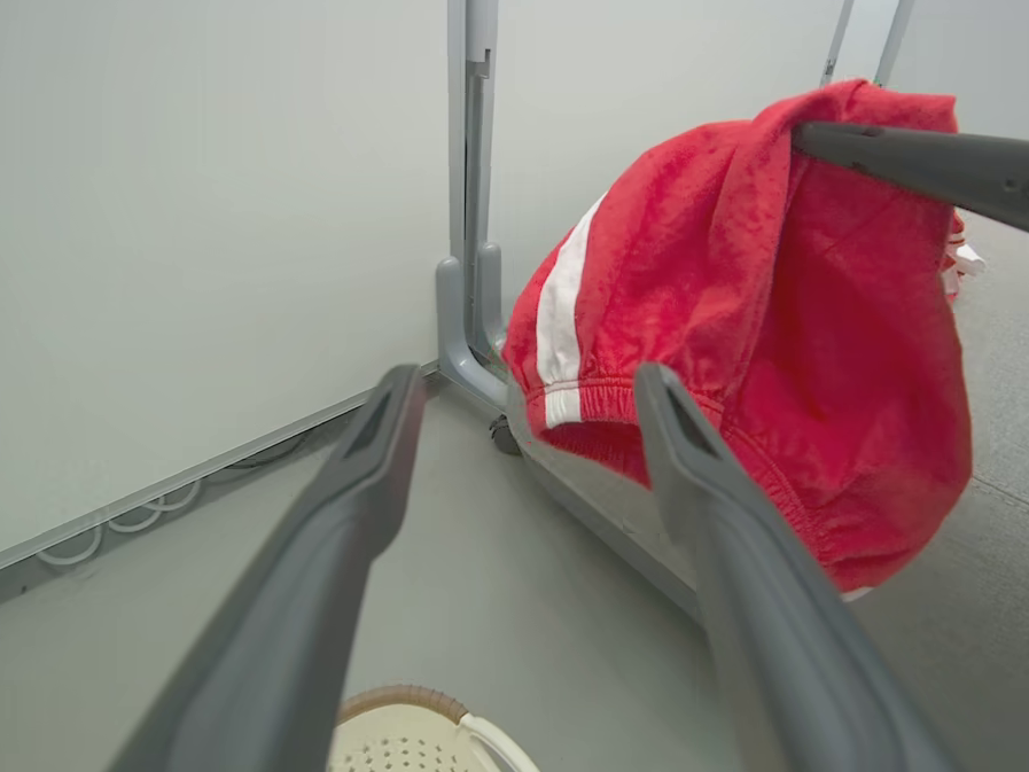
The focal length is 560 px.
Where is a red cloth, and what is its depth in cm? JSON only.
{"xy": [740, 271], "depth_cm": 19.5}
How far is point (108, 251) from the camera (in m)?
0.484
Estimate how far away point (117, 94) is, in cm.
44.3
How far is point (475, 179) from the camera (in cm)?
75.5
